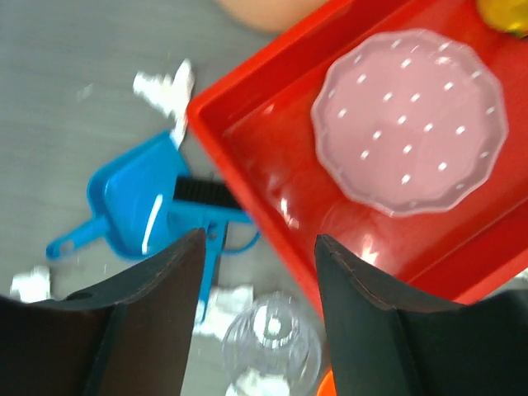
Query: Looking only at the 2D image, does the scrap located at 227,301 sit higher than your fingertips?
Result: no
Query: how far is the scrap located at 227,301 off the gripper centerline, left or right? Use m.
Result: left: 0.040 meters
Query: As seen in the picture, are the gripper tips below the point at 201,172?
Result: yes
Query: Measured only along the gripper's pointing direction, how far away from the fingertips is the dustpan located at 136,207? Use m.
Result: 0.148 meters
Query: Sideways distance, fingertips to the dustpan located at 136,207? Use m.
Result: left: 0.147 meters
